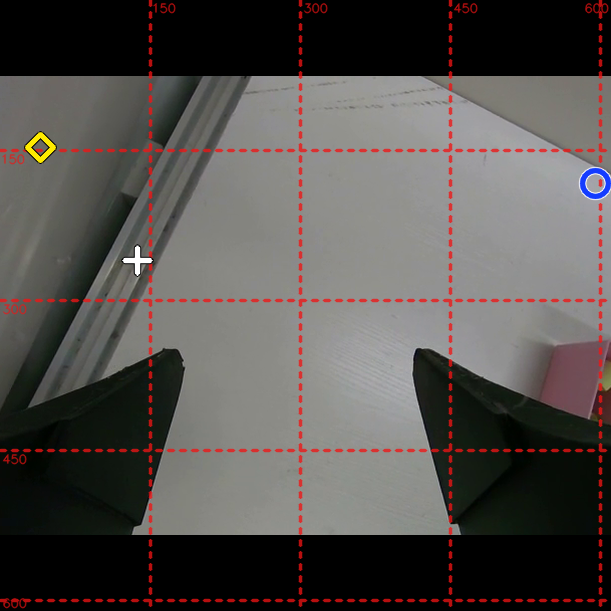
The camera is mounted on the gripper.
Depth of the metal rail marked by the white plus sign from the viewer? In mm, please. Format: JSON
{"value_mm": 400}
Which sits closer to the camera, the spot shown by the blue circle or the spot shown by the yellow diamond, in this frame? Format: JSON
{"value": "spot shown by the yellow diamond"}
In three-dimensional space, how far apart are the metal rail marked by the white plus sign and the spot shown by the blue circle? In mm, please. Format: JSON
{"value_mm": 568}
